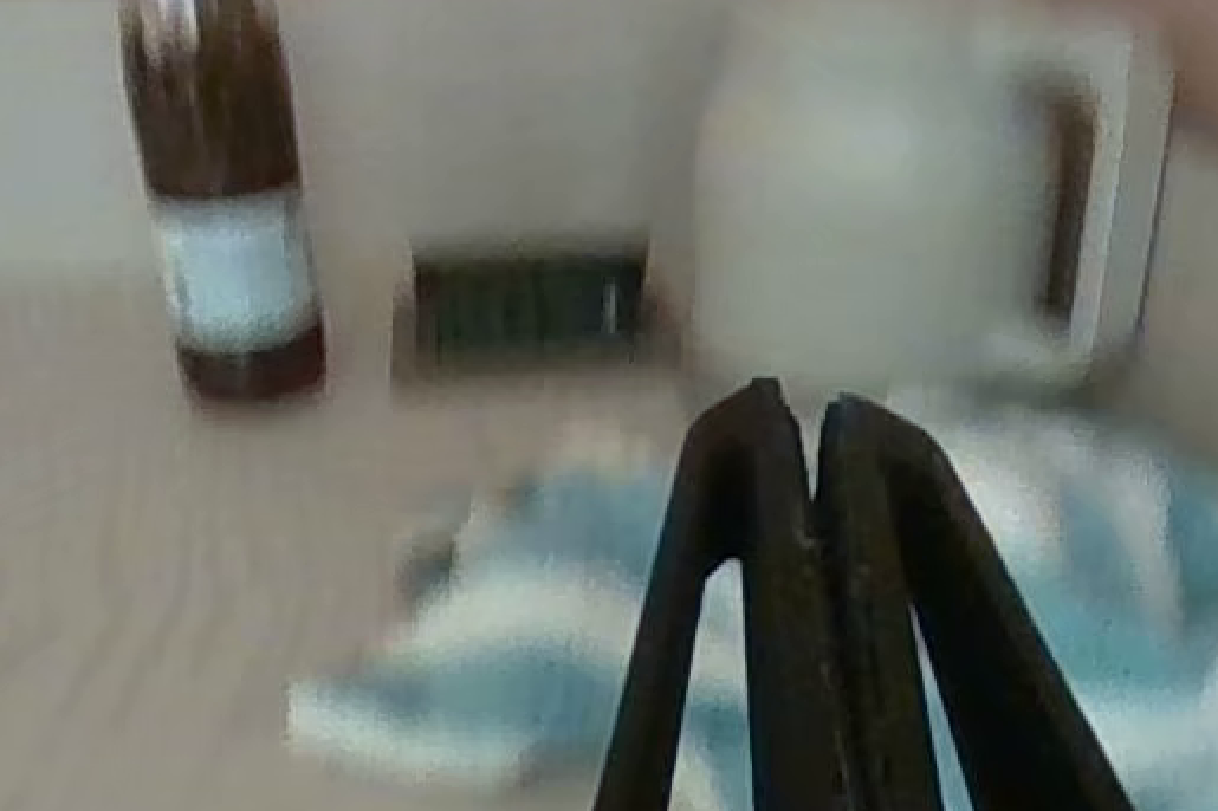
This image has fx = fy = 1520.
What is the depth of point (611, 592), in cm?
46.3
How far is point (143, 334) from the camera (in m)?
0.738
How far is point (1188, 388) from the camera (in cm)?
51.1
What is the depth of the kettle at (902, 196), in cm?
56.8
